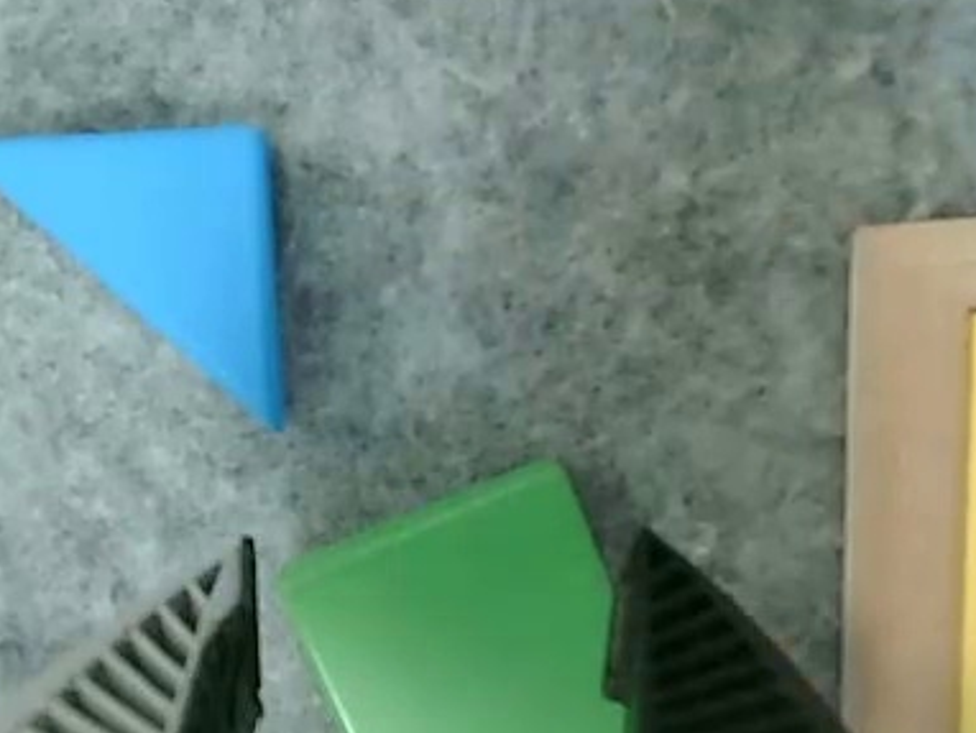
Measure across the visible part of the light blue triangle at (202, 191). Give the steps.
Physical span ≈ 2.2 cm
Opposite edges: (116, 291), (259, 128)
Span in the image = √((259 - 116)² + (291 - 128)²) = 217 px
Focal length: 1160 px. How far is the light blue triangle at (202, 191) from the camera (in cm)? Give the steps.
Distance = focal length · physical span / span in the image = 1160 · 2.2 / 217 = 11.8 cm
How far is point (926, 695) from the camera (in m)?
0.121
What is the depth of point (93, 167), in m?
0.115
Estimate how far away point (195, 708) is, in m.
0.102
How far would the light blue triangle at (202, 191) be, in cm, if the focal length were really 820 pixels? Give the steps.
Distance = focal length · physical span / span in the image = 820 · 2.2 / 217 = 8.3 cm
